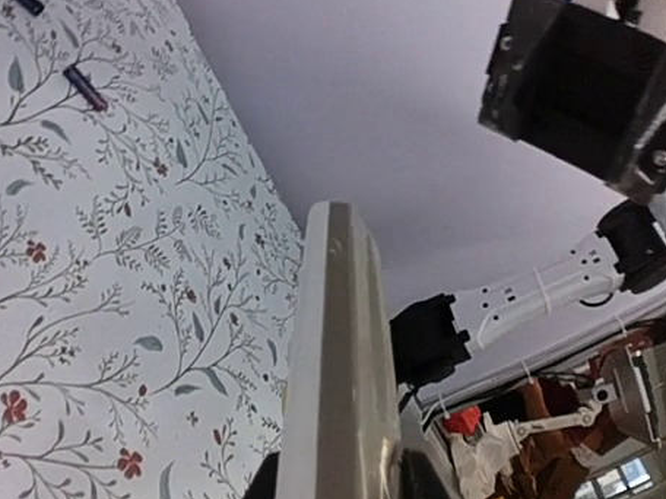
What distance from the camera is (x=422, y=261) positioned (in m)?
0.753

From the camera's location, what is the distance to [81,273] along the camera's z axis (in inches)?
10.37

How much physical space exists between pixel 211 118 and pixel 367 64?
24.4cm

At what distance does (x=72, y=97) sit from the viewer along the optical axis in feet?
1.035

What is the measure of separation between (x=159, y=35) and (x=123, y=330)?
376mm

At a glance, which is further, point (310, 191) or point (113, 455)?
point (310, 191)

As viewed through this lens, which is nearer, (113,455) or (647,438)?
(113,455)

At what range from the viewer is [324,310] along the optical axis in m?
0.102

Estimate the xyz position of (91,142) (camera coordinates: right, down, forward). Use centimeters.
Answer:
(-17.2, -7.4, 32.1)

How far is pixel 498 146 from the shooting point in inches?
26.85

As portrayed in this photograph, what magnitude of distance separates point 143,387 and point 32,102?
193 mm

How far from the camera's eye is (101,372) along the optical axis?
24.6cm

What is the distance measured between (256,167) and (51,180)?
37.2 cm

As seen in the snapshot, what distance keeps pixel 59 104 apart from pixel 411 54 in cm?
49.4

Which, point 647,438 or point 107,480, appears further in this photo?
point 647,438

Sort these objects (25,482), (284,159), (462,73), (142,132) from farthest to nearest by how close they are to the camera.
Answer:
(284,159) → (462,73) → (142,132) → (25,482)

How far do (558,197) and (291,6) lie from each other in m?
0.484

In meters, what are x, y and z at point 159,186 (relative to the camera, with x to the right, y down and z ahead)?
(-0.141, -0.051, 0.387)

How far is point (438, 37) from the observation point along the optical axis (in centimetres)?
63.9

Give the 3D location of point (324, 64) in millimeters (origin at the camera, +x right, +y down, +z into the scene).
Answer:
(-12, -259, 668)

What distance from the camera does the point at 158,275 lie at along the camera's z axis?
0.337 metres

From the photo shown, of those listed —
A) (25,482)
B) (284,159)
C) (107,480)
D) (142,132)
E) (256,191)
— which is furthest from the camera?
(284,159)

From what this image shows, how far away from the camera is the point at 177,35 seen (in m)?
0.559
